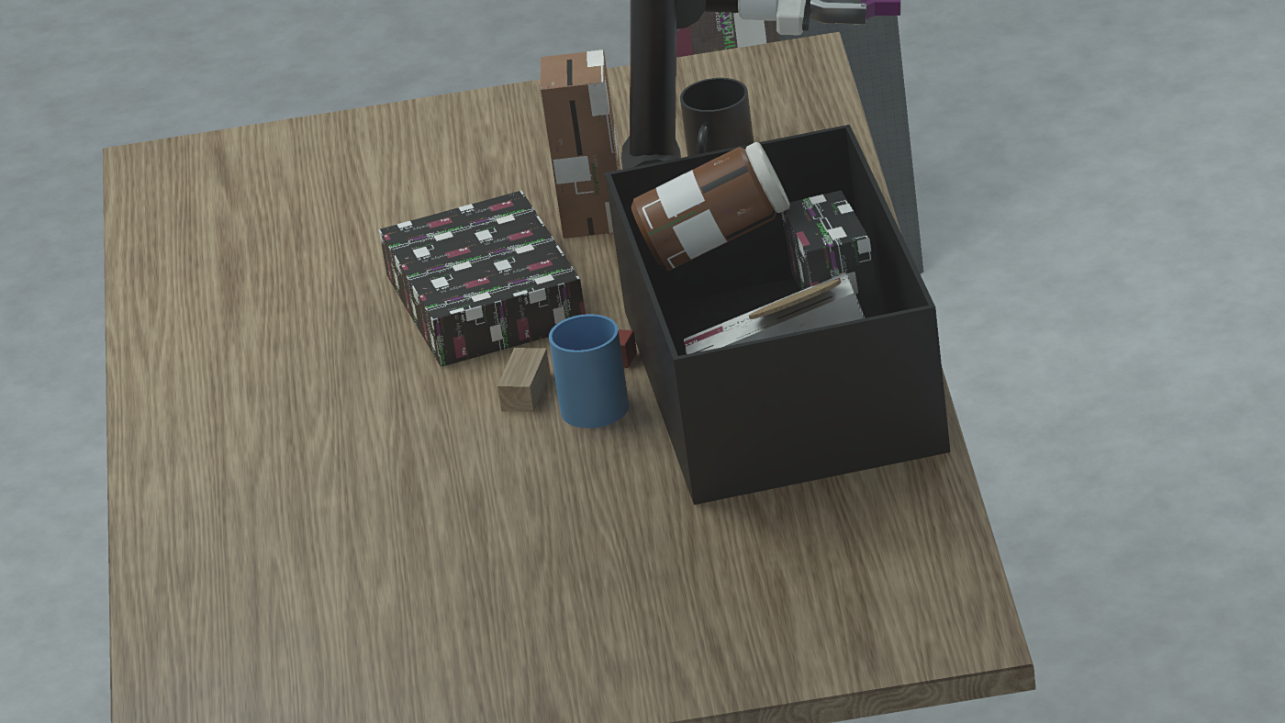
Give the depth of the jar at <709, 205> relative to the camera.
A. 4.67 m B. 6.57 m
A.
Estimate the camera's range to the box at <830, 246>.
A. 9.73 m B. 4.63 m
B.
Find the distance between the block at <523, 380> and the box at <830, 246>.
A. 0.22 m B. 0.35 m C. 0.55 m D. 0.14 m
B.
Report the depth value at the point at <657, 331>.
A. 4.57 m B. 8.89 m
A.
how far apart the jar at <709, 205> and the point at <538, 219>
A. 0.32 m B. 0.16 m
A.
Check: the block at <523, 380> nearer than 10 m to camera?
A. Yes B. No
A.
